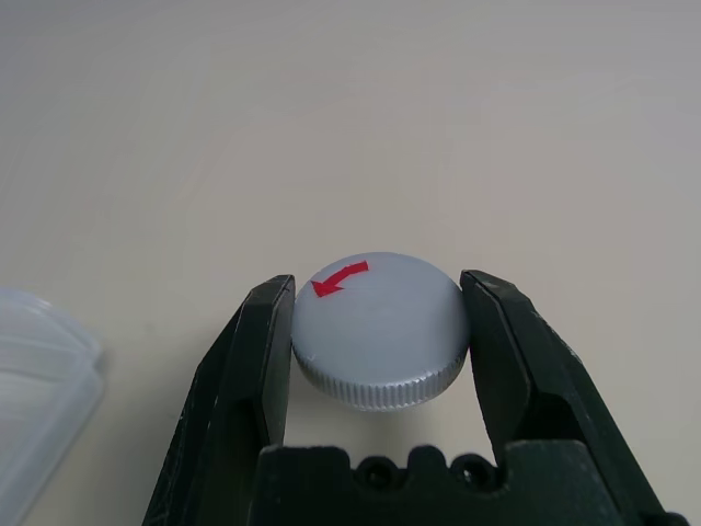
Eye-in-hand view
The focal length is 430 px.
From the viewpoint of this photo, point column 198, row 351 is 0.178 m away.
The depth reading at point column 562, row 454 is 0.061 m.
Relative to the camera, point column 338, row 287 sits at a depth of 0.122 m.
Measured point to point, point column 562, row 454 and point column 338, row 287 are 0.072 m apart.
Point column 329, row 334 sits 0.111 m from the camera.
